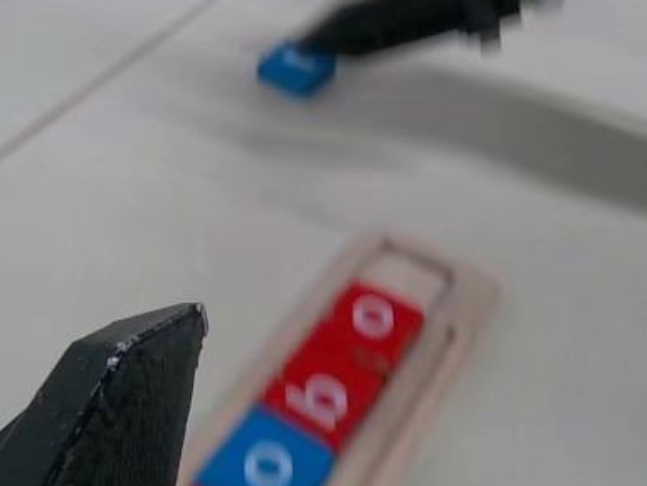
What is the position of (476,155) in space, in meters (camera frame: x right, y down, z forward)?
(0.072, -0.041, 0.311)

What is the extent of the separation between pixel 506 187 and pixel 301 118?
10.4 centimetres

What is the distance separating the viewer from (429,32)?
280 millimetres

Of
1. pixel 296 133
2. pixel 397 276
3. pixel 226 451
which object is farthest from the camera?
pixel 296 133

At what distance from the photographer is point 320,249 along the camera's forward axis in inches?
10.47

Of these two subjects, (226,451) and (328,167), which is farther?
(328,167)

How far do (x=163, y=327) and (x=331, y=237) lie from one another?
0.187 m

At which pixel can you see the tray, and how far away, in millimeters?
[461, 323], 244 millimeters

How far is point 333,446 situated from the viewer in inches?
8.00

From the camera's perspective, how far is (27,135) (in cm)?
30.5

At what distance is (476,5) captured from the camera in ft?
0.862

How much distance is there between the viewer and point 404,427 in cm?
21.5

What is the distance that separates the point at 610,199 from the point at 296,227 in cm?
14.3

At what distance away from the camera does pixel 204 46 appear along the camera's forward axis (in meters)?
0.363

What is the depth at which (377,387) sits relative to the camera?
0.219m

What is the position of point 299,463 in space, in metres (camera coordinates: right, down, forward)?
(-0.007, 0.067, 0.198)

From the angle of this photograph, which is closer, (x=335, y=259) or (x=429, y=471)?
(x=429, y=471)

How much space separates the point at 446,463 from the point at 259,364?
7.1 centimetres
